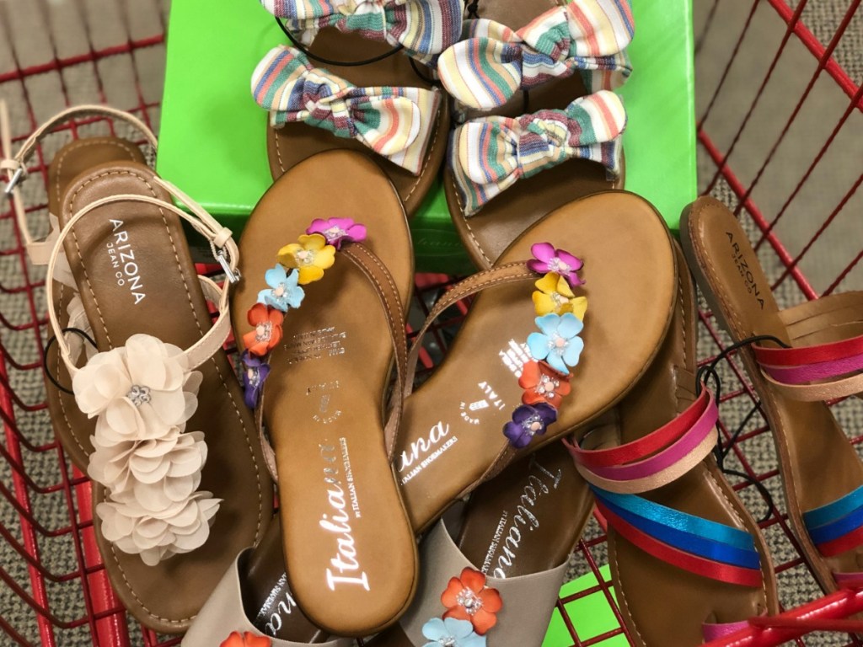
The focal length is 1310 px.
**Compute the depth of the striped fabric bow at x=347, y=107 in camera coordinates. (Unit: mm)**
~710 mm

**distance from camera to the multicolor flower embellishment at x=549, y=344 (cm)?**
~67.2 cm

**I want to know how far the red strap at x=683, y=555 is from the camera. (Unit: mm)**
~677 mm

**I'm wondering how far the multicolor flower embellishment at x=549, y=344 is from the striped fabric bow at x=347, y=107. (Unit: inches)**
~6.7 in

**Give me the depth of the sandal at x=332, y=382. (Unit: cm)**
~70.3 cm

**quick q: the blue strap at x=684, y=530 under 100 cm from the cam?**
yes

